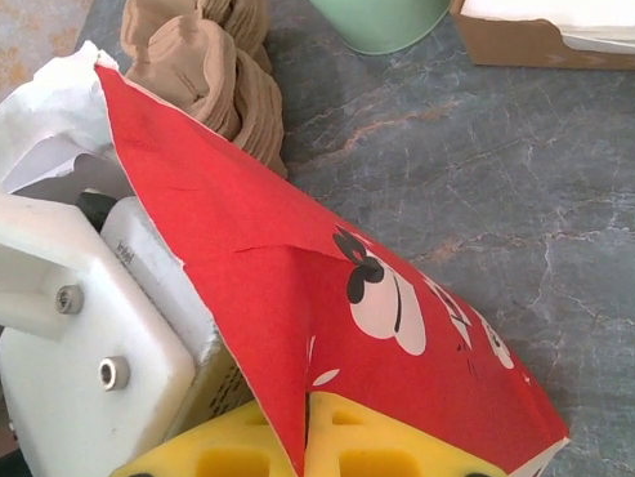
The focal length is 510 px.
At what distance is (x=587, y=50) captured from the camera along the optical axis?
28.3 centimetres

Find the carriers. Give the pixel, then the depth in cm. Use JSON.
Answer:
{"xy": [205, 39], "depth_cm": 33.8}

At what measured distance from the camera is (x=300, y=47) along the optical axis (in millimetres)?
431

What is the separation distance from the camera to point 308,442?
7.2 centimetres

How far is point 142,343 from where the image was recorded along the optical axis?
0.08 m

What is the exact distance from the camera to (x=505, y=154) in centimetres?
31.9

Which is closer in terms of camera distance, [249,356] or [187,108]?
[249,356]

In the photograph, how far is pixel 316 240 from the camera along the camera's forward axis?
9.8 cm

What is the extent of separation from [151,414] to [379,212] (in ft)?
0.94

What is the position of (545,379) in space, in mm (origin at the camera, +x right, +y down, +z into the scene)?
(125, 77, 279)

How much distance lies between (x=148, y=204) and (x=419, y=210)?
10.93 inches

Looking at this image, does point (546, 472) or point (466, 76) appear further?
point (466, 76)

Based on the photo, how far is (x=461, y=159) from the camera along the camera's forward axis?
333mm

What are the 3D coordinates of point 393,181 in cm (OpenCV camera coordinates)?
(5.3, -4.0, 35.5)

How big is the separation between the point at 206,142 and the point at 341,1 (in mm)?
280

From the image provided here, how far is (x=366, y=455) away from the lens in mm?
72

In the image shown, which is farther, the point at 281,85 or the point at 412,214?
the point at 281,85

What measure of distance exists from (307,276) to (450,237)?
24.7cm
